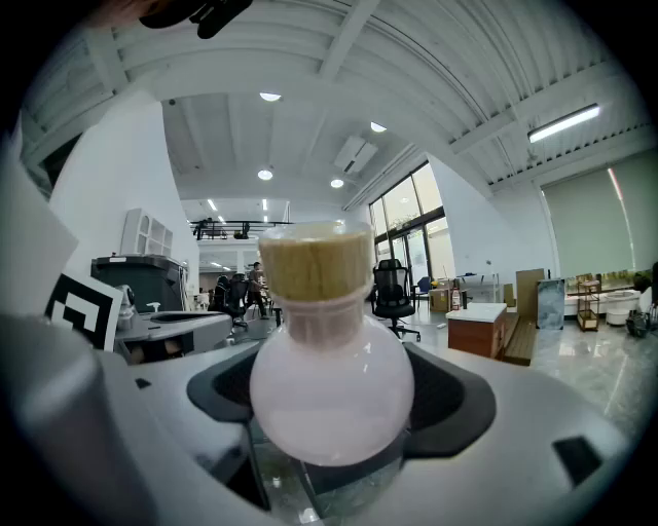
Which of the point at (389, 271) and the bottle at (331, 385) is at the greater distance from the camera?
The point at (389, 271) is deeper.

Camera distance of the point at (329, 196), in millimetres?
I'd say 6527 millimetres.

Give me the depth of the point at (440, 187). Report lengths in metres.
The camera is 3.342 metres from the point at (440, 187).

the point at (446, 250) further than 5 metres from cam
No

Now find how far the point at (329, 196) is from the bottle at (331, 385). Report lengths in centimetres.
Approximately 719.9 centimetres.

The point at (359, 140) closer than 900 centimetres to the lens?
Yes

